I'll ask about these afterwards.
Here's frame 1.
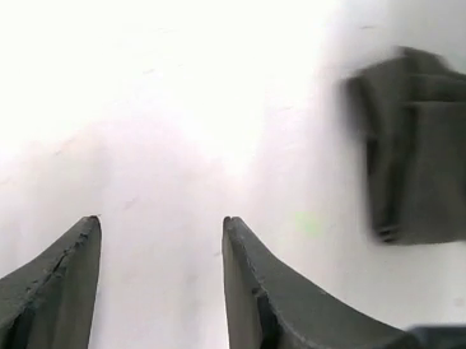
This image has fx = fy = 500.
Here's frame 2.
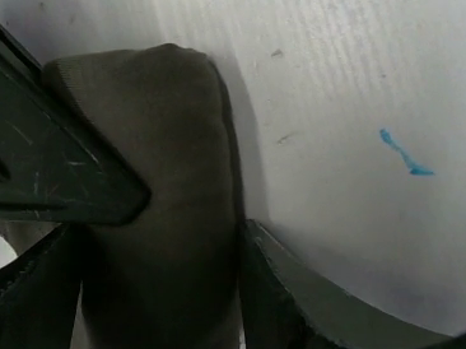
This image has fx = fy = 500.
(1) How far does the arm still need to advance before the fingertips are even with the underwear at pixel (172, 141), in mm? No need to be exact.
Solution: 10 millimetres
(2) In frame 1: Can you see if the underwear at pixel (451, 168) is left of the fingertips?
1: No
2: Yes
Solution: 1
